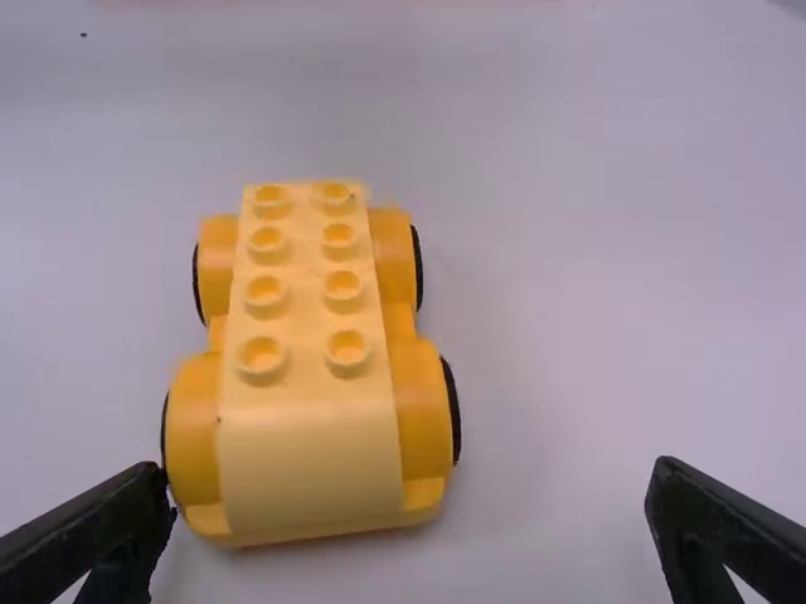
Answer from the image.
How far across, left or right, is the studs seen at (346, 350) from the jaws (centimeters)? Answer: left by 1.2
If we only count the gripper's forward direction, how far is the studs seen at (346, 350) from the fingertips (centimeters)? Answer: 1.2
